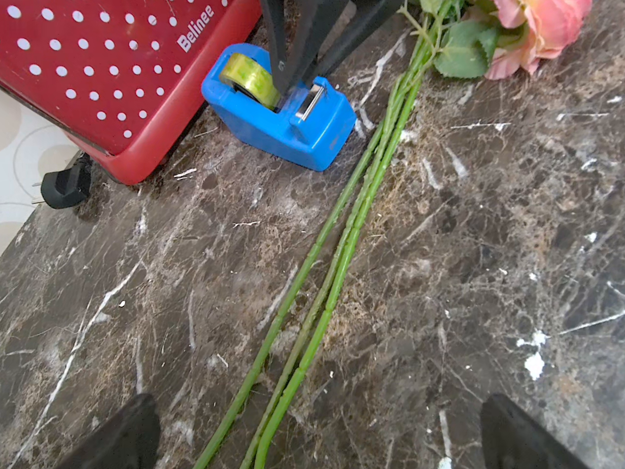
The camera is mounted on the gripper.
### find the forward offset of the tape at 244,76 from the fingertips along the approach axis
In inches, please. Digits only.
7.4

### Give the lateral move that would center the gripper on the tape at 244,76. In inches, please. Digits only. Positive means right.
-2.1

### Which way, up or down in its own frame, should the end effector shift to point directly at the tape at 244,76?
up

